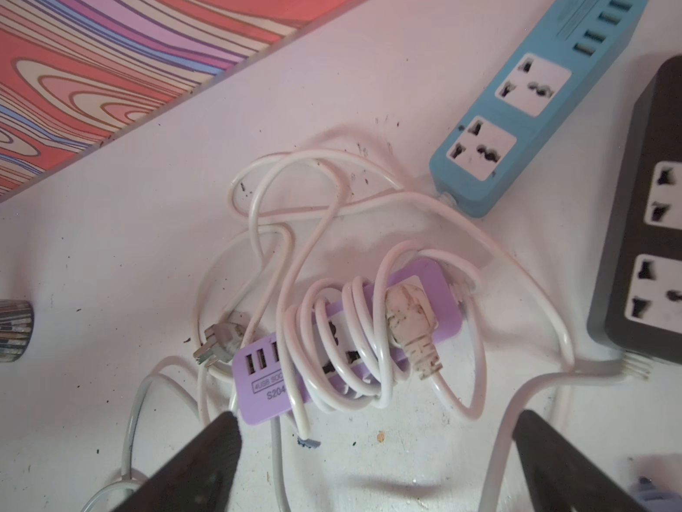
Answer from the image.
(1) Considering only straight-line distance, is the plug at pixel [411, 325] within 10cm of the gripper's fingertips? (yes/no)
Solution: yes
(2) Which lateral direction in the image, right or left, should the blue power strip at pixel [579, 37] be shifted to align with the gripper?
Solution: left
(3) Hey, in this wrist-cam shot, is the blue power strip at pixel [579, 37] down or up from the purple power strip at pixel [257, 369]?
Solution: up
